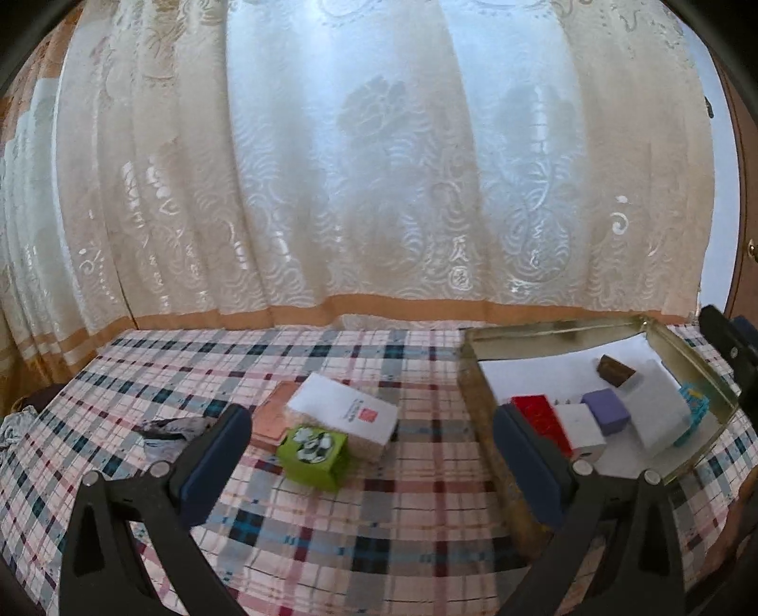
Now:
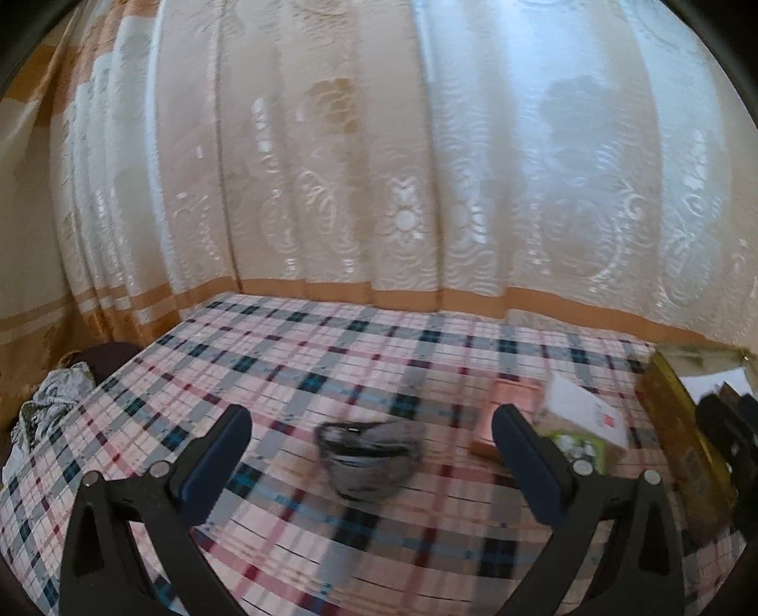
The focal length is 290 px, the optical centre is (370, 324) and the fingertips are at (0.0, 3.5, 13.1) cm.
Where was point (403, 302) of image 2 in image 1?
[245, 322]
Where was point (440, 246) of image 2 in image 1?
[258, 271]
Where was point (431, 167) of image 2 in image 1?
[239, 206]
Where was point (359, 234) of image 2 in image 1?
[203, 270]
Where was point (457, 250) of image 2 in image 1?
[268, 272]
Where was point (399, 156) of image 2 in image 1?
[211, 202]
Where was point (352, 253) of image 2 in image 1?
[200, 287]
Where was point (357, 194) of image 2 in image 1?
[195, 237]
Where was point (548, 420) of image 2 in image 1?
[290, 414]
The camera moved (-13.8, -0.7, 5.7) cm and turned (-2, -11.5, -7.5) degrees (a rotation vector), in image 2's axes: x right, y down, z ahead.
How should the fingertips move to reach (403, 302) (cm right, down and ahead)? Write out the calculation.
In image 1: (245, 322)
Lens distortion: too large to triangulate
Depth ≈ 35.6 cm
Right of the camera = (x - centre x) · depth / focal length = (403 - 370) · 35.6 / 290 = 4.1 cm
Down from the camera = (y - centre y) · depth / focal length = (302 - 324) · 35.6 / 290 = -2.7 cm
From the fingertips = (right, down, depth) - fingertips = (4.1, -2.7, 35.6) - (0.0, 3.5, 13.1) = (4.1, -6.2, 22.5) cm
Between the fingers? no
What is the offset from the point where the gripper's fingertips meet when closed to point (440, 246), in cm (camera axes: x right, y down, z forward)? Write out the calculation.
In image 1: (258, 271)
Lens distortion: too large to triangulate
Depth ≈ 30.7 cm
Right of the camera ≈ 7.7 cm
Down from the camera ≈ -8.6 cm
From the fingertips = (right, down, depth) - fingertips = (7.7, -8.6, 30.7) - (0.0, 3.5, 13.1) = (7.7, -12.1, 17.6) cm
Between the fingers? no
